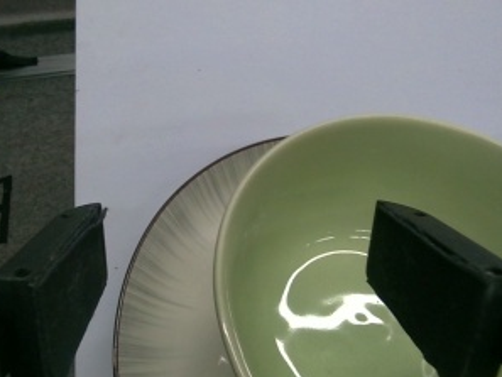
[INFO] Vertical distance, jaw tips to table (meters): 0.06
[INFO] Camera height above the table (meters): 0.16
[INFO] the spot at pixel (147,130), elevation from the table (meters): 0.00
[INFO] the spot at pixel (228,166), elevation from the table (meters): 0.03
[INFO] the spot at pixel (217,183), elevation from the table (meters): 0.02
